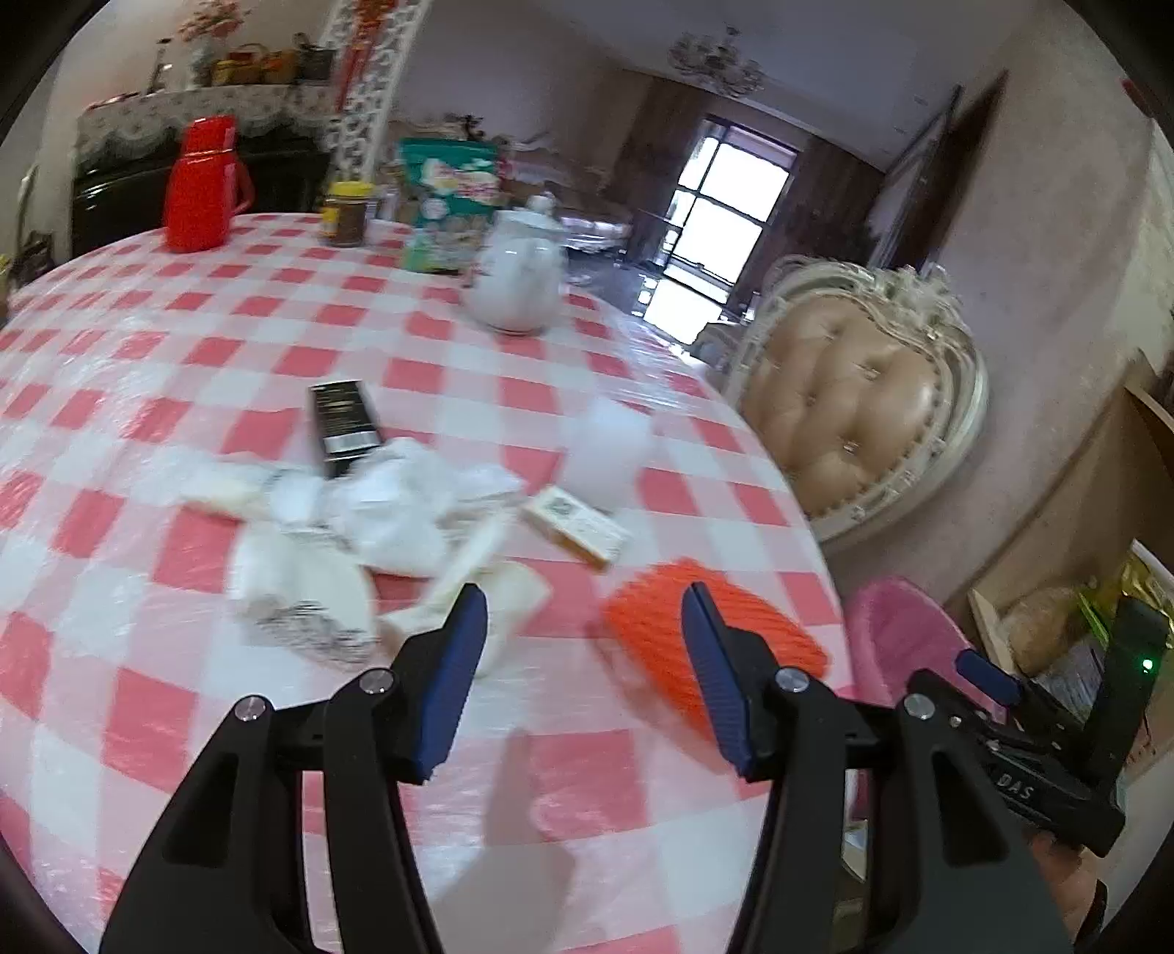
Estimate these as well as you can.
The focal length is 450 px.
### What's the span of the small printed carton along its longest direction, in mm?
At its longest, the small printed carton measures roughly 71 mm.

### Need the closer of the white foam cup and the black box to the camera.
Comparing the white foam cup and the black box, the smaller distance from the camera belongs to the black box.

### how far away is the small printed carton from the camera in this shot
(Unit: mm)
The small printed carton sits 300 mm from the camera.

